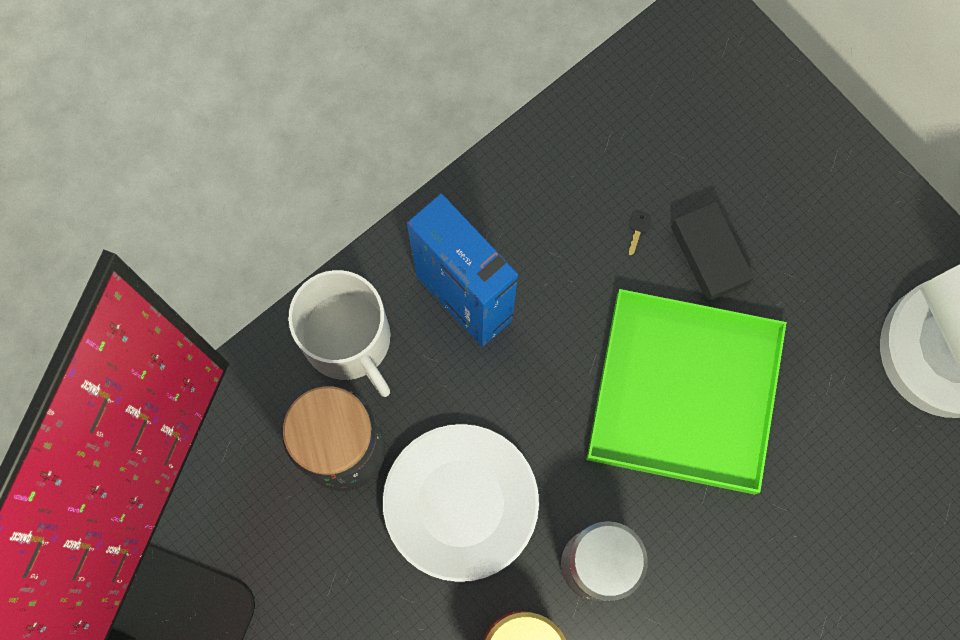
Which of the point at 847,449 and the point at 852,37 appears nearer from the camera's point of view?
the point at 847,449

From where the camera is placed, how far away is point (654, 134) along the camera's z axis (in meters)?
1.268

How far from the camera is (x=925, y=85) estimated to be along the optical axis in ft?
4.148

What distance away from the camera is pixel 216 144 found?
7.281ft

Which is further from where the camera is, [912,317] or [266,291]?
[266,291]

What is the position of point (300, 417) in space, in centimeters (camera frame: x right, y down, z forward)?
(-15.2, 8.3, 105.7)

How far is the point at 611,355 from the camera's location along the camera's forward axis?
121.4 centimetres

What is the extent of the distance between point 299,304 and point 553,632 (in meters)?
0.376

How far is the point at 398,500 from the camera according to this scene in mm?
1171

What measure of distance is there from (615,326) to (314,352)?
29.5cm

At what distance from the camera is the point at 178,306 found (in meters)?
2.154

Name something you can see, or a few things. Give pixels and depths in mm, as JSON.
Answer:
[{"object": "mug", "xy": [341, 326], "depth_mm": 1218}, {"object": "key", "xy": [638, 228], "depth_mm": 1243}]

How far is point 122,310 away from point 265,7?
1615 millimetres

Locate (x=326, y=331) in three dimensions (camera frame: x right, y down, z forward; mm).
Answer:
(-150, 11, 1217)

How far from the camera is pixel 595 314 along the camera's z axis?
1.226 meters

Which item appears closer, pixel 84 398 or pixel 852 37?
pixel 84 398

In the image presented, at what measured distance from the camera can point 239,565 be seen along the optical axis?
117.2 cm

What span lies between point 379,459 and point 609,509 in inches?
8.83
